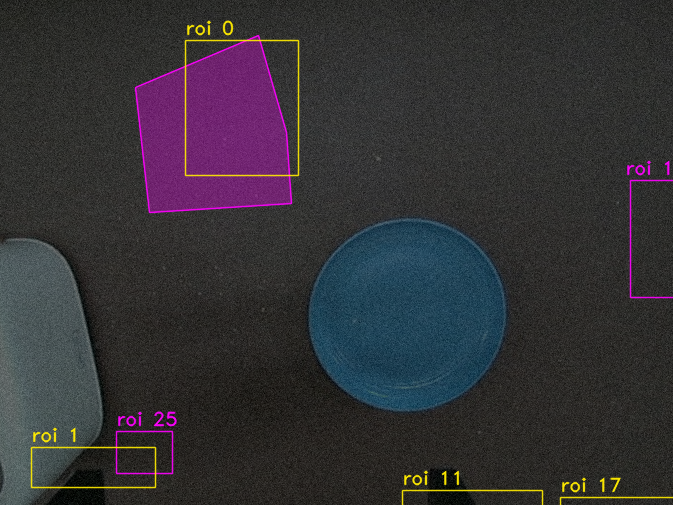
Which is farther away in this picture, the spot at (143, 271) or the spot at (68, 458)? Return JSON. {"answer": "spot at (143, 271)"}
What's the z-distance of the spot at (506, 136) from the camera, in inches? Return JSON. {"answer_in": 22.2}
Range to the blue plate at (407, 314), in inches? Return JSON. {"answer_in": 22.5}
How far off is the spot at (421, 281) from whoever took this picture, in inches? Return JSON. {"answer_in": 22.3}
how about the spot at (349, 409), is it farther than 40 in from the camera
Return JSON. {"answer": false}
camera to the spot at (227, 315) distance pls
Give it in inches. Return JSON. {"answer_in": 22.3}
